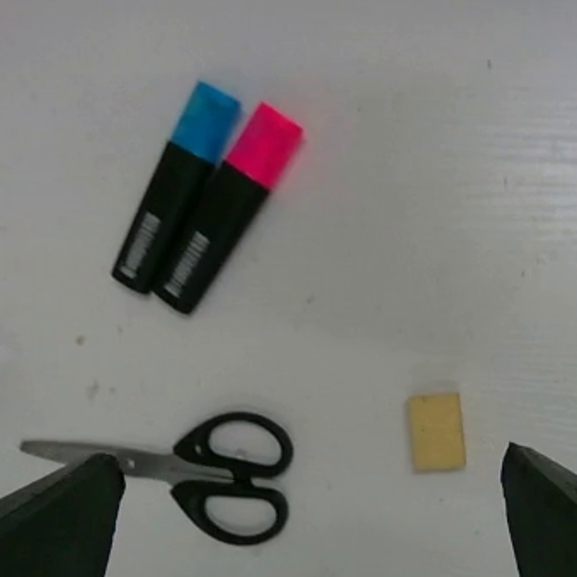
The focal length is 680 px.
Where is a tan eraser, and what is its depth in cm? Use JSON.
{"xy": [436, 433], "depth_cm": 29.3}
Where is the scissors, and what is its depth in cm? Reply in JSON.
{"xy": [196, 468], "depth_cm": 33.0}
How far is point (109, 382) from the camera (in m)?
0.349
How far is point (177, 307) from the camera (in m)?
0.327
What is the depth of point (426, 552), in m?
0.305
